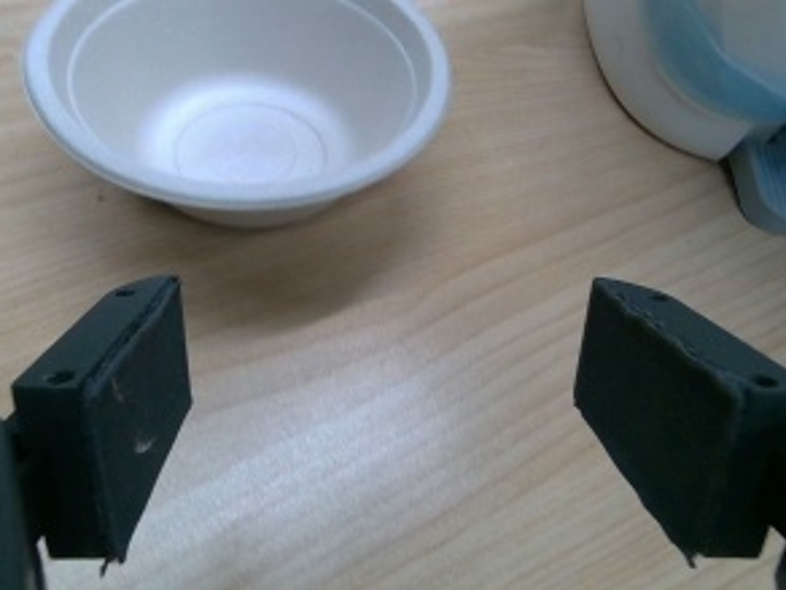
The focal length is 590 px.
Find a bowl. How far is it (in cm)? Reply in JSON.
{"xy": [240, 106], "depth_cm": 23.6}
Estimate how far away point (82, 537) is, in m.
0.07
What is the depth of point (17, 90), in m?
0.23
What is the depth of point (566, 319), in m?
0.20
